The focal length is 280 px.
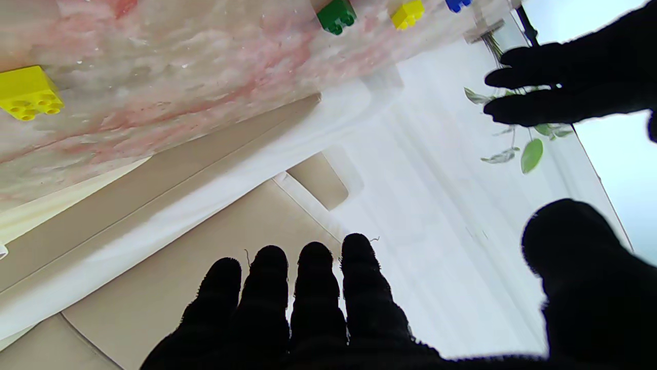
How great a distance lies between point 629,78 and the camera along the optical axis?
21.9 centimetres

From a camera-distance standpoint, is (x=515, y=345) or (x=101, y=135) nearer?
(x=101, y=135)

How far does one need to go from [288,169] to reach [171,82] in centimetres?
31.3

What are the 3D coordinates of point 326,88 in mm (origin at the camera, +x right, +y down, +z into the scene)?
(16, -206, 609)

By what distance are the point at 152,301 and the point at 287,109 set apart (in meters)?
0.419

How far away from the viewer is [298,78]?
46.6cm

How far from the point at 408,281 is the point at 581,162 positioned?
783mm

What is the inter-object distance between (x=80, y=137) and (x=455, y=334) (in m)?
0.769

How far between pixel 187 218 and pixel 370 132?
1.412 ft

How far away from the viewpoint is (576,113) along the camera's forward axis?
0.237 metres

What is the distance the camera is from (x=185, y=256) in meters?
0.466

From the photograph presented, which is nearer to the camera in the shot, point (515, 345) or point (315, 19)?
point (315, 19)

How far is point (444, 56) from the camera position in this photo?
2.566 ft

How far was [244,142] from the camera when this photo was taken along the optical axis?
54.4 centimetres

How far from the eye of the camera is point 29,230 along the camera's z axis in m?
0.417

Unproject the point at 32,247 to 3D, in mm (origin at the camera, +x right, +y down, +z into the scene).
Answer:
(-422, 94, 406)

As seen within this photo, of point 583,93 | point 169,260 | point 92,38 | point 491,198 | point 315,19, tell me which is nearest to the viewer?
point 92,38

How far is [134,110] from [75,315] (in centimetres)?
31.6

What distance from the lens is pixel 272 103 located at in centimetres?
52.3

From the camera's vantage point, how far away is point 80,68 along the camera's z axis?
0.213 m

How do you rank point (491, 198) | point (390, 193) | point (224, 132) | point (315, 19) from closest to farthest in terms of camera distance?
point (315, 19) < point (224, 132) < point (390, 193) < point (491, 198)

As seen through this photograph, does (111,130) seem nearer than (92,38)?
No

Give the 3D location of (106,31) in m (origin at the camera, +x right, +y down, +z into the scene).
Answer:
(-0.148, -0.106, 0.193)
